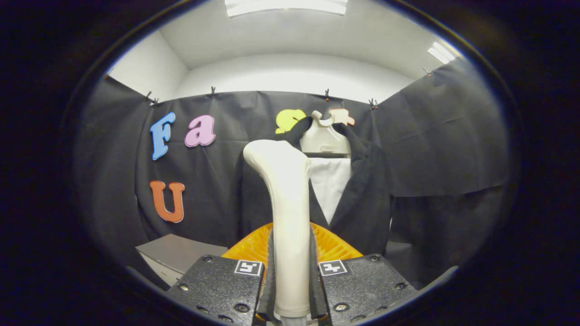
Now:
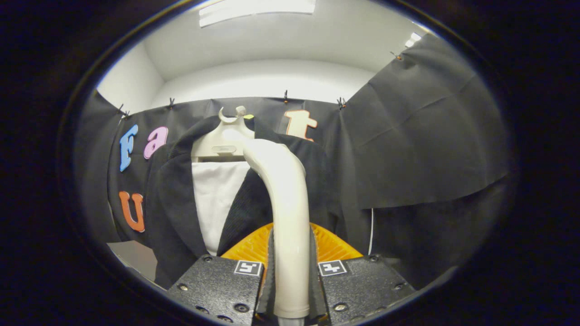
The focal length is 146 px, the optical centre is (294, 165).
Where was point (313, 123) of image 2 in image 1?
[351, 121]
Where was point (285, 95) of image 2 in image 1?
[326, 93]
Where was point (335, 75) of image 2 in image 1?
[365, 76]
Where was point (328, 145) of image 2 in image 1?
[363, 141]
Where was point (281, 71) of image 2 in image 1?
[318, 68]
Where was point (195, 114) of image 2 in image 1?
[244, 105]
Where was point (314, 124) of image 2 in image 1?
[352, 122]
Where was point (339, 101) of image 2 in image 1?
[370, 102]
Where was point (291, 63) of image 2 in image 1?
[325, 60]
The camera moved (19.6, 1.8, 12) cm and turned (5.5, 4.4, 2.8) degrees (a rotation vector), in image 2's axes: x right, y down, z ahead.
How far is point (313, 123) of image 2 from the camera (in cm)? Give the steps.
In image 1: (351, 121)
Lens distortion: too large to triangulate
Depth ≈ 87.0 cm
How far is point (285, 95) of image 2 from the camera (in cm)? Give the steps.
In image 1: (326, 93)
Lens distortion: too large to triangulate
Depth ≈ 88.7 cm
